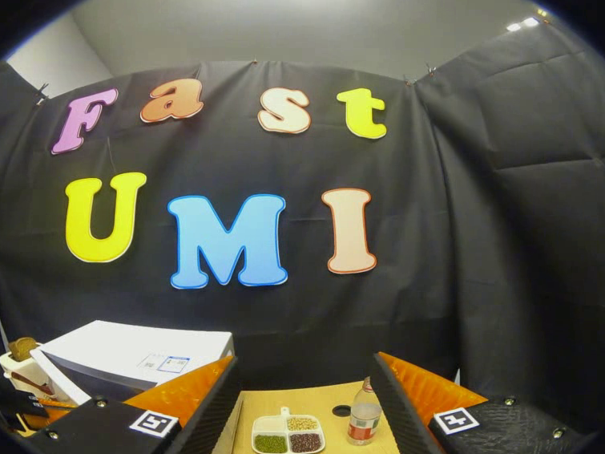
The z-distance from the camera to the point at (270, 100) is seventy-five centimetres.
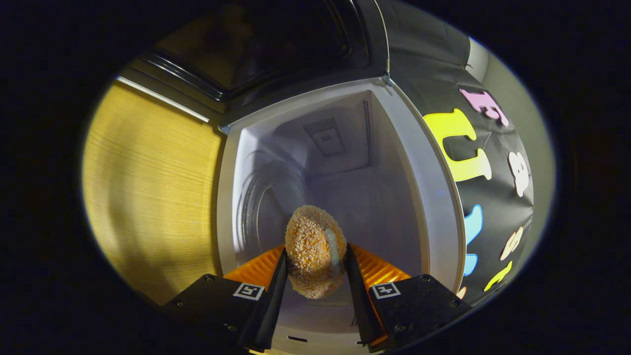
The z-distance from the camera to the food at pixel (313, 251) is eleven centimetres.
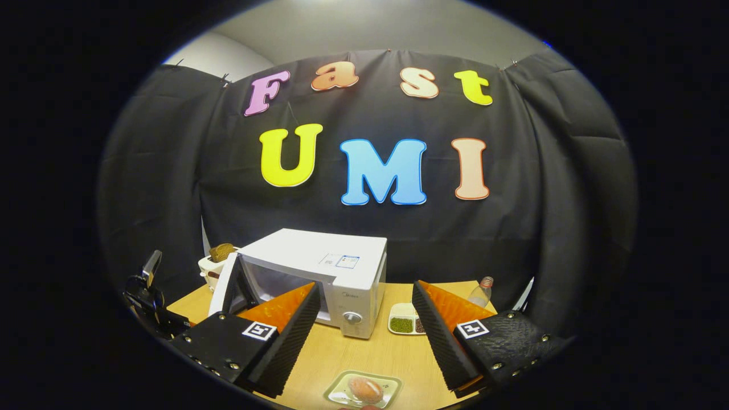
The z-distance from the camera to the point at (427, 82) is fifty-seven centimetres.
